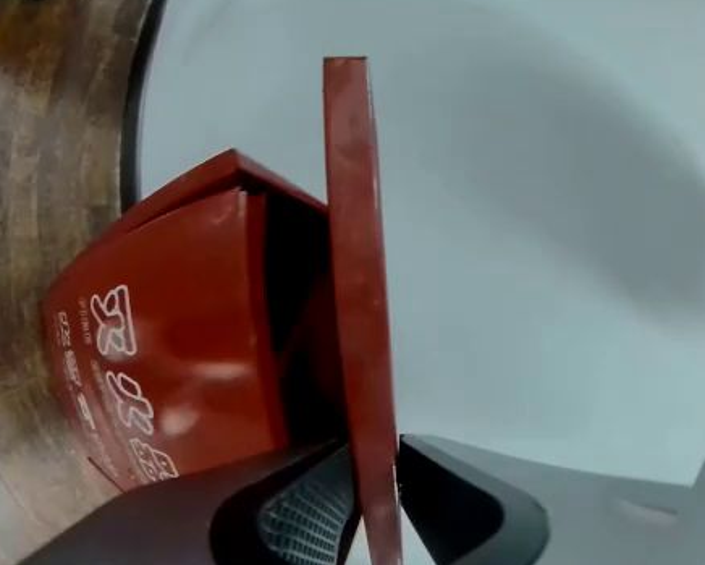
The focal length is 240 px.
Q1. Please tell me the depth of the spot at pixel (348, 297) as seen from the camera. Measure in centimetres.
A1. approximately 9.0 centimetres

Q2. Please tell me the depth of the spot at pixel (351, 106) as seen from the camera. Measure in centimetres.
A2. approximately 8.7 centimetres

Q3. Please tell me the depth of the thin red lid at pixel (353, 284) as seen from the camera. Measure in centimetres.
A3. approximately 9.0 centimetres

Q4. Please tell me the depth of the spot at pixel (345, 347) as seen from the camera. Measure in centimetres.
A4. approximately 9.1 centimetres

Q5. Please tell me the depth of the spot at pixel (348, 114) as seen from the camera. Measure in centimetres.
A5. approximately 8.8 centimetres

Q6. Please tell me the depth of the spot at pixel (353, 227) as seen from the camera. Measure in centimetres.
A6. approximately 8.9 centimetres

